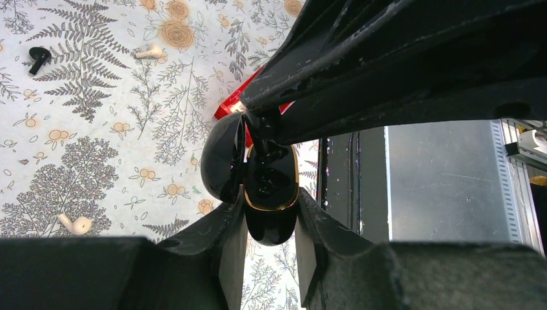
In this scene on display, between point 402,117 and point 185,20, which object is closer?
point 402,117

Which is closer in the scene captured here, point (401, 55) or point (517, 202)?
point (401, 55)

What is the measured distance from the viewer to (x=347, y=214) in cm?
41.9

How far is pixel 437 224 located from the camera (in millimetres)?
493

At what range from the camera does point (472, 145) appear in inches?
23.76

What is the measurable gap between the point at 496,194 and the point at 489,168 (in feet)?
0.193

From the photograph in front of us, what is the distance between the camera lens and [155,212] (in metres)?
0.312

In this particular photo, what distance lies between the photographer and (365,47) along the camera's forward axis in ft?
0.243

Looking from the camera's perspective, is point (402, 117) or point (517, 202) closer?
point (402, 117)

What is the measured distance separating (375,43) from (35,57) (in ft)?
1.205

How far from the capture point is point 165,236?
0.310 m

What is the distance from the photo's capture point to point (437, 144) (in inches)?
21.71

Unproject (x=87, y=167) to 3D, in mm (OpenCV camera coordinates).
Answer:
(-201, 10, 295)

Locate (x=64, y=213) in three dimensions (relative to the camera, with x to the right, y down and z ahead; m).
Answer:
(-0.212, 0.056, 0.276)

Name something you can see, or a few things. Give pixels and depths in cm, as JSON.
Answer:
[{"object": "tablecloth", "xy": [97, 161], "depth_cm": 30.0}, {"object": "open case", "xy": [275, 225], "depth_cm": 11.0}, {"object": "charging case", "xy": [271, 200], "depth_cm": 10.7}, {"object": "cream bud", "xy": [149, 51], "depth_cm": 34.3}]

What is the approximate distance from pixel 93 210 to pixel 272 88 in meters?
0.281

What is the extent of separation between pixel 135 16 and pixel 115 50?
0.058 m

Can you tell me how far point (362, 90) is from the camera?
3.78 inches
